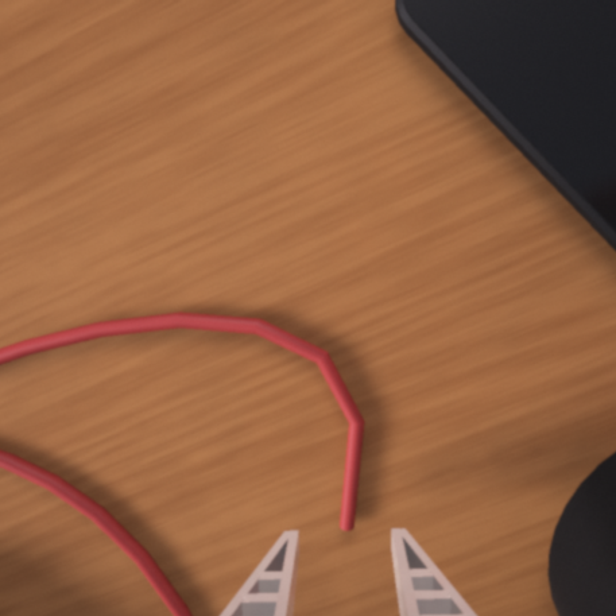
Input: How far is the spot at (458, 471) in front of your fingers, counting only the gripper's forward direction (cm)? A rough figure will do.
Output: 2 centimetres.
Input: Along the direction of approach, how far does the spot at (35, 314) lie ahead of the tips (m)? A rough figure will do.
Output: 0.03 metres.
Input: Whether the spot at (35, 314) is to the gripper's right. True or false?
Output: False.
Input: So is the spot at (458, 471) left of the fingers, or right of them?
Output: Right.
